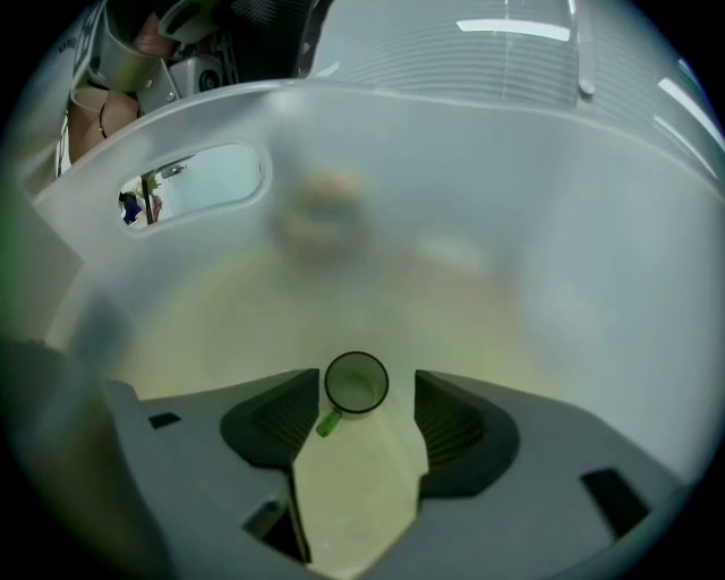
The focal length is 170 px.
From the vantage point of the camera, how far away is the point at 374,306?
0.845 ft

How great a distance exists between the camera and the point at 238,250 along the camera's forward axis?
25.5 cm

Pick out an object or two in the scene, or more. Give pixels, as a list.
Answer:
- small clear cup (357, 384)
- green handle (330, 425)

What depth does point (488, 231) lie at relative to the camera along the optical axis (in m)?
0.277

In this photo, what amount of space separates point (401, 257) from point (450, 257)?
0.296 ft

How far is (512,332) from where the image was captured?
27.3 centimetres

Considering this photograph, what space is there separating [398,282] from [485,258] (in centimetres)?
18.3

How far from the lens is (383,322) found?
254 millimetres

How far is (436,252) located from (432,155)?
171mm

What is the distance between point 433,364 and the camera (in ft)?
0.800

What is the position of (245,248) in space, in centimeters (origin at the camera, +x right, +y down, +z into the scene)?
(-20.4, -6.6, 25.7)

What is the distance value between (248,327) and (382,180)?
323mm

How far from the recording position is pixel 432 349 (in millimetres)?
250

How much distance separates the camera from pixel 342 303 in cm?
25.5

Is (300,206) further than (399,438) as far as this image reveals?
Yes

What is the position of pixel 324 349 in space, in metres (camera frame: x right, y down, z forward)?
(-0.058, 0.092, 0.238)

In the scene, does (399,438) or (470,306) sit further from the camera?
(470,306)
